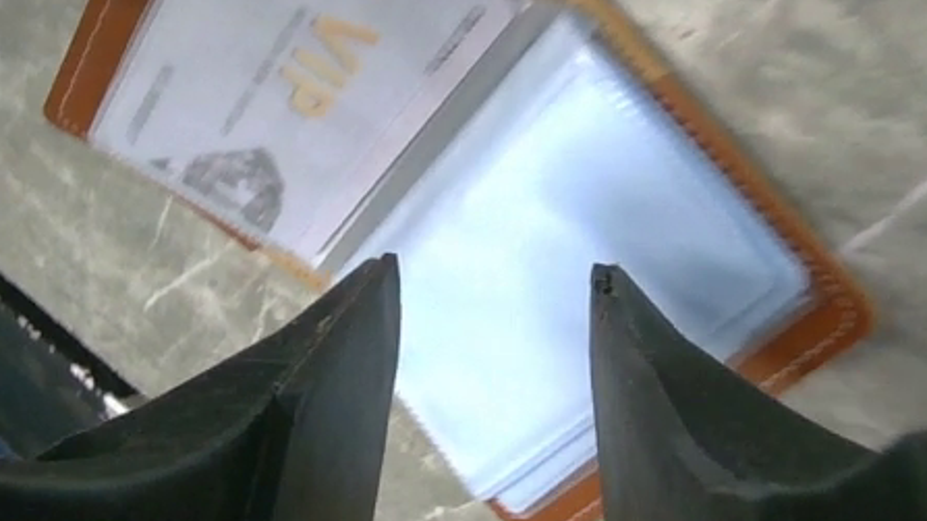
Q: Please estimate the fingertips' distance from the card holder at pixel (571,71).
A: I estimate 44 mm.
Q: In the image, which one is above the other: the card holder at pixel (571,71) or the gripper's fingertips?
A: The card holder at pixel (571,71) appears above the gripper's fingertips in the image.
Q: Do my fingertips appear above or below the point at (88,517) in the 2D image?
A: The fingertips appear above the point at (88,517) in the 2D image.
